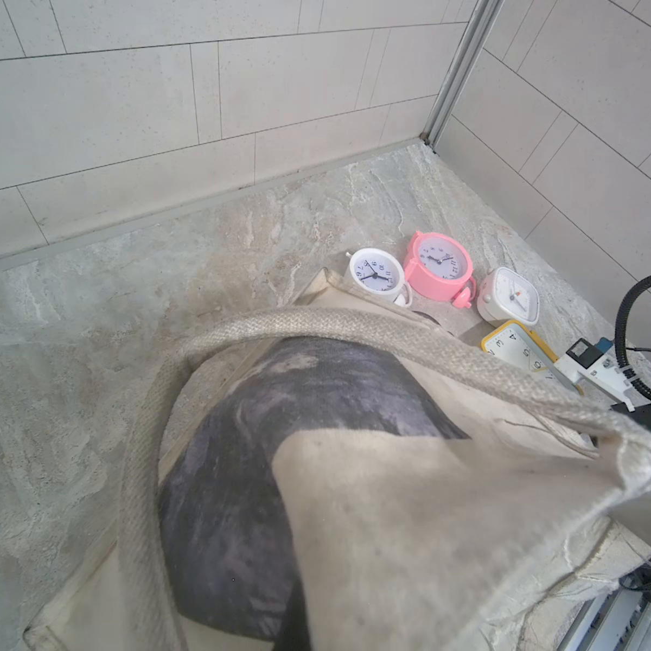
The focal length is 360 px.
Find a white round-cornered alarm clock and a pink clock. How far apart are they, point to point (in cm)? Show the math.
White round-cornered alarm clock: pixel (509, 297), depth: about 58.1 cm
Pink clock: pixel (436, 267), depth: about 58.6 cm
Difference across the image: about 12.3 cm
Depth difference = 58.6 - 58.1 = 0.5 cm
Total distance = sqrt(difference across the image^2 + depth difference^2) = sqrt(12.3^2 + 0.5^2) = 12.3 cm
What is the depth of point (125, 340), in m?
0.44
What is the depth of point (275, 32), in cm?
47.6
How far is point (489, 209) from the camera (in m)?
0.74
